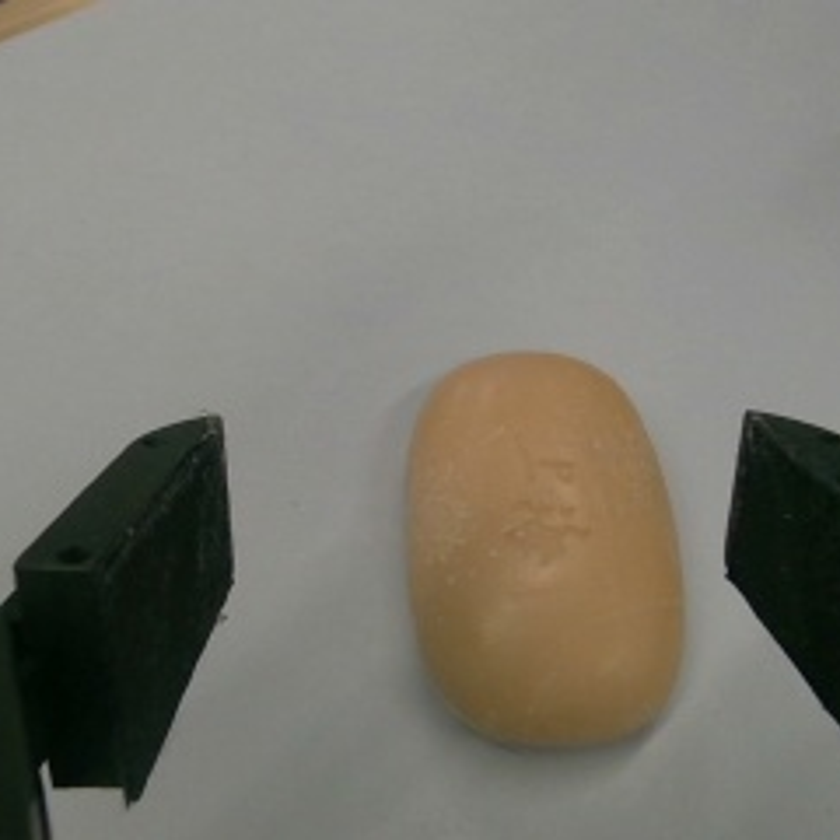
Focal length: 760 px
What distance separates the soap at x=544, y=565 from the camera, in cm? Somewhere near 15 centimeters.
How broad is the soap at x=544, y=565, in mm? Looks like 56 millimeters.
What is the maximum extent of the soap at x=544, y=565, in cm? Roughly 9 centimeters.
